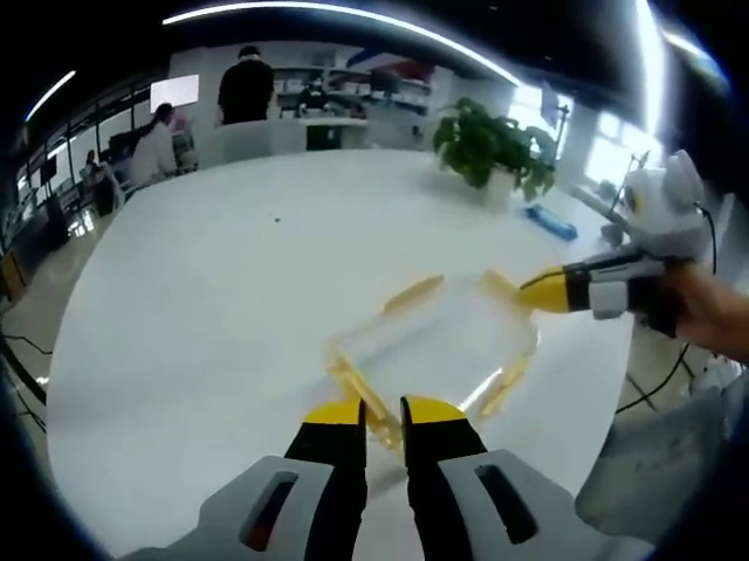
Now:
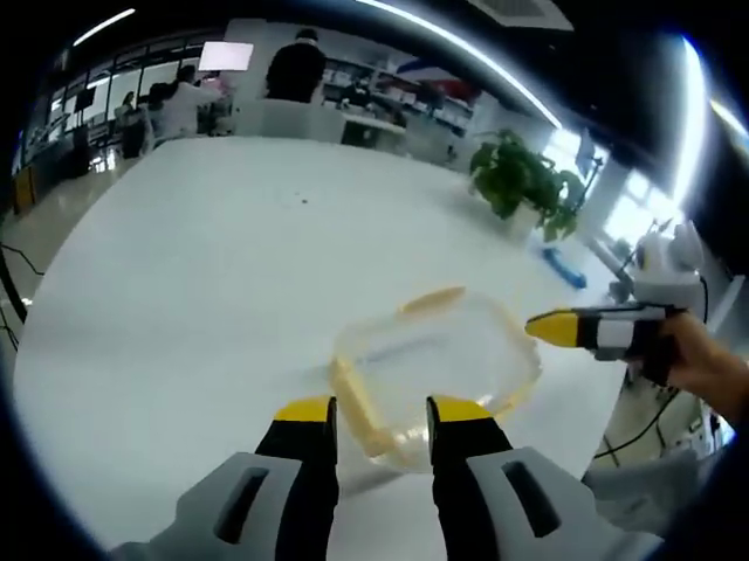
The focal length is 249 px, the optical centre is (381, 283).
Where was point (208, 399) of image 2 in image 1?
[227, 432]
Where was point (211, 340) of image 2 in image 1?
[217, 377]
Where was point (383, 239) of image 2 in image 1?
[361, 238]
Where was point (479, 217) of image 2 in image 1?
[455, 192]
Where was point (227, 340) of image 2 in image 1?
[232, 374]
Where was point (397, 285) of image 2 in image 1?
[382, 282]
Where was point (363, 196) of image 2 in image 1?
[335, 200]
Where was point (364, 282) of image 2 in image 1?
[349, 286]
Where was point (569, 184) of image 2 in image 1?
[537, 139]
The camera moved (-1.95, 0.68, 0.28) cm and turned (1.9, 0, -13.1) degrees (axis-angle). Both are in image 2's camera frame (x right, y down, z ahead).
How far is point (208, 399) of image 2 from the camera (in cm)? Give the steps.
Same point in image 1: (227, 432)
Lens distortion: too large to triangulate
Depth by eye ≈ 14.5 cm
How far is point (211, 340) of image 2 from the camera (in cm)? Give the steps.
Same point in image 1: (217, 377)
Lens distortion: too large to triangulate
Depth by eye ≈ 18.2 cm
